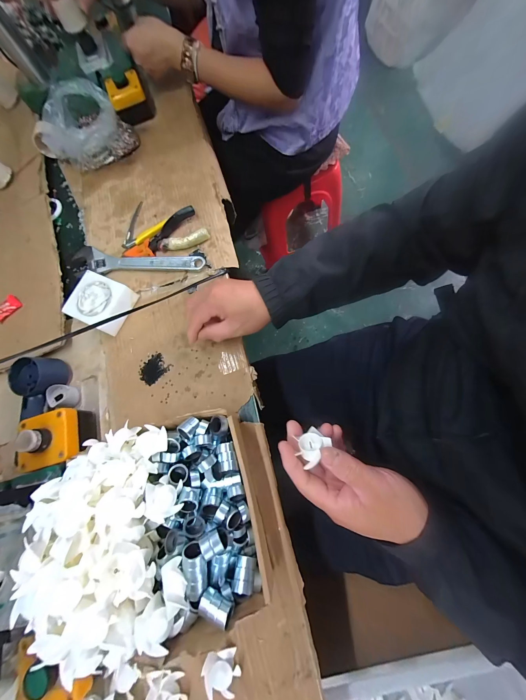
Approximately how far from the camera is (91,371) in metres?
0.415

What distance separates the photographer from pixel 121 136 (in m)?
0.537

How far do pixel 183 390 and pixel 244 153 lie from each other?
0.636m

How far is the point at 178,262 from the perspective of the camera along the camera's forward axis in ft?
1.473

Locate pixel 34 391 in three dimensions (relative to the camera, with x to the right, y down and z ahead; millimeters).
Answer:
(-331, 60, 374)

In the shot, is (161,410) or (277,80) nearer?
(161,410)

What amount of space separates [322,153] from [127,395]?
75.4cm

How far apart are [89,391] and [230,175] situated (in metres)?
0.664

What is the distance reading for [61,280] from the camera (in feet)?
1.532

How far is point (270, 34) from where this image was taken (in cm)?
44.1

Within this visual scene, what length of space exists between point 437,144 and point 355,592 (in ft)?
6.063

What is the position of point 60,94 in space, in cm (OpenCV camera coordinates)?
(-40.4, -51.0, 51.4)

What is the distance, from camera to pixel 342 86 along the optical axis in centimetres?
62.5

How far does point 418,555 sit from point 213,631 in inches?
8.42

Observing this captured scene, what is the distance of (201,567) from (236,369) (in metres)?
0.236

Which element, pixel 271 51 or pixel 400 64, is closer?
pixel 271 51

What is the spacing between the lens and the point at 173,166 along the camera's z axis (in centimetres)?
52.0

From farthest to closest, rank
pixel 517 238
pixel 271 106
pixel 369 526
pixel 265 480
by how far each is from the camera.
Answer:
pixel 271 106, pixel 265 480, pixel 369 526, pixel 517 238

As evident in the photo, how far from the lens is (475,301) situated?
10.01 inches

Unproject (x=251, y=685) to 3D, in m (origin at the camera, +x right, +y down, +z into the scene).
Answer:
(-0.014, 0.381, 0.293)

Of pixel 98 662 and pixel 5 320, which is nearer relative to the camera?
pixel 98 662

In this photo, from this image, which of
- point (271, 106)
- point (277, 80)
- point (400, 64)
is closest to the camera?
point (277, 80)

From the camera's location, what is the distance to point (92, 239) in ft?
1.599
